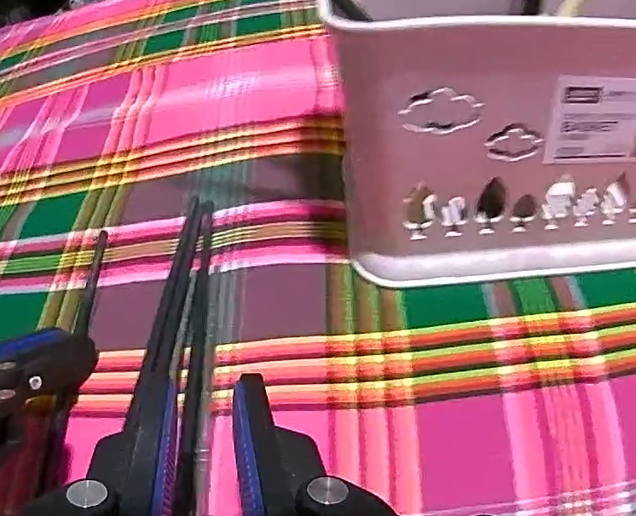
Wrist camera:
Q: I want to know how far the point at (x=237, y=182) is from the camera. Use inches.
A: approximately 10.5 in
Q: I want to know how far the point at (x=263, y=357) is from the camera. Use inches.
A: approximately 7.8 in
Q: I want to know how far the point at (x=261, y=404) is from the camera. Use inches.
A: approximately 4.3 in
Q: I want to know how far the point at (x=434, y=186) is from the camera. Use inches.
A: approximately 7.2 in
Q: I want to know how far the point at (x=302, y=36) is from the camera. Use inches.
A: approximately 14.6 in
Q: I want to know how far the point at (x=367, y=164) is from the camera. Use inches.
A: approximately 7.2 in
